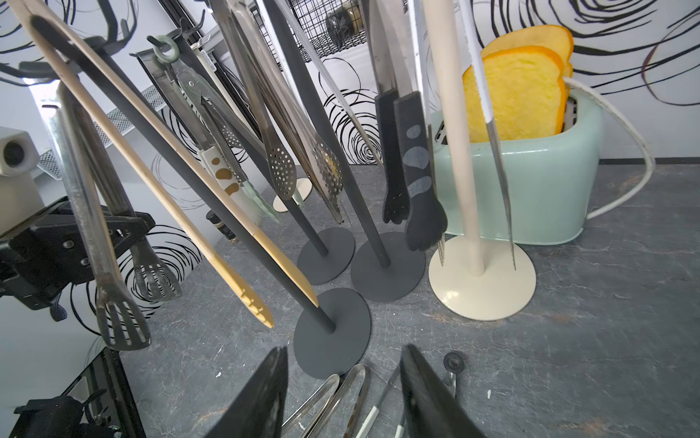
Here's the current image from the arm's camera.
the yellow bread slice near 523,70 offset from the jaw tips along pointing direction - 0.238 m
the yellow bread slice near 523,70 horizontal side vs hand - right
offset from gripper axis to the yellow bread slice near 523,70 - right by 0.191 m, up by 0.103 m
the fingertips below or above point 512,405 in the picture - above
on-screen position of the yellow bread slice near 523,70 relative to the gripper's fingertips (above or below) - above
